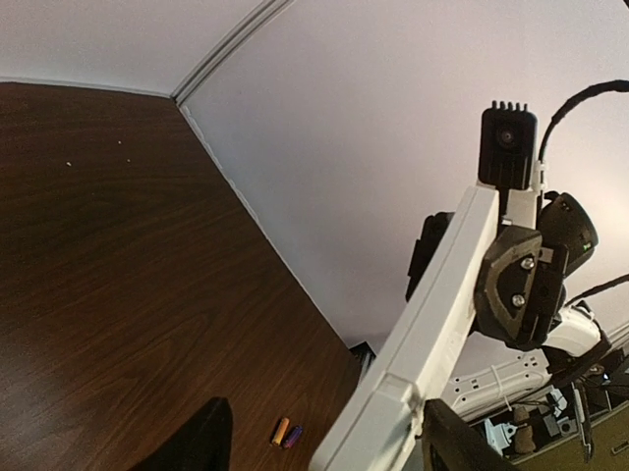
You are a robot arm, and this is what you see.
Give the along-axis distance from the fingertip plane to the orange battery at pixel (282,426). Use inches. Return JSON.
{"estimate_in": 7.5}

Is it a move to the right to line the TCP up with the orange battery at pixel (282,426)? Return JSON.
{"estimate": false}

